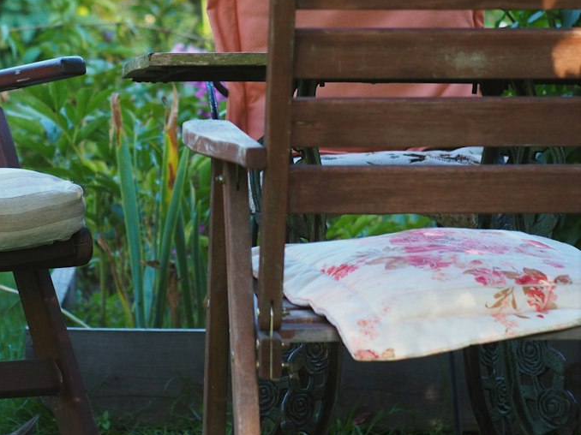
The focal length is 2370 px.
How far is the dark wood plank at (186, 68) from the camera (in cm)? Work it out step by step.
Endpoints: (123, 66), (266, 69)
Physical size ≈ 23.2 cm
Size in pixels = √((266 − 123)² + (69 − 66)²) = 143 px
Distance = focal length × physical size / size in pixels = 2370 × 23.2 / 143 = 384.5 cm
